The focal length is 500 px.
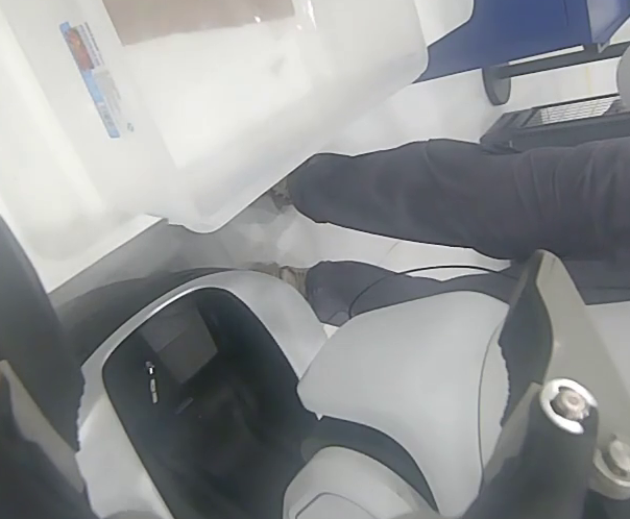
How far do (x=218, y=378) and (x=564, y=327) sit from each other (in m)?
0.85

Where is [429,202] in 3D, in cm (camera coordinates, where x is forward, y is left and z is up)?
(91.7, -20.7, 10.3)

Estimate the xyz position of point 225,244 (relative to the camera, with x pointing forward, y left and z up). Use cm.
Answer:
(125.0, 22.4, 3.8)

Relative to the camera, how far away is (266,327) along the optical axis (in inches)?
34.29

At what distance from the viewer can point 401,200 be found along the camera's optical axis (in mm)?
953

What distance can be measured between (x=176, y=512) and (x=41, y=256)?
1.891 ft

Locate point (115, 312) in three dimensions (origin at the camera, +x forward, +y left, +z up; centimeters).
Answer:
(83.9, 34.1, -9.1)

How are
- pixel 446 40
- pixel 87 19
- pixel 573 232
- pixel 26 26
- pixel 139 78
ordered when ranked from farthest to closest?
pixel 446 40, pixel 573 232, pixel 139 78, pixel 26 26, pixel 87 19

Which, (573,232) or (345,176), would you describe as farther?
(345,176)

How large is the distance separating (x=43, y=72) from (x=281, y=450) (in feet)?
2.54

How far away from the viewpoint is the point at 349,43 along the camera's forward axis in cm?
50.9

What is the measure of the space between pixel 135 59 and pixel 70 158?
0.280 ft

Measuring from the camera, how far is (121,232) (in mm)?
316

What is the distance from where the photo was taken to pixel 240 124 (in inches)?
15.53

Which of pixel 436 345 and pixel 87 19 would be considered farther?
pixel 436 345

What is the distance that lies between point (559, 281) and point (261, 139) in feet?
1.07

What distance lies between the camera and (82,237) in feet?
0.97

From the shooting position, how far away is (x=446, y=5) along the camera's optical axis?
68.6cm

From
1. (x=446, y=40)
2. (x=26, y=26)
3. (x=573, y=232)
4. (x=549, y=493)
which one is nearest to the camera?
(x=549, y=493)

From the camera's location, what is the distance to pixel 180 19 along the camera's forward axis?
13.73 inches

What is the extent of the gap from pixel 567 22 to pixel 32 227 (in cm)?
82.4

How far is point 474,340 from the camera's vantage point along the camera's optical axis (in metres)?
0.42

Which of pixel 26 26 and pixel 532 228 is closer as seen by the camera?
pixel 26 26
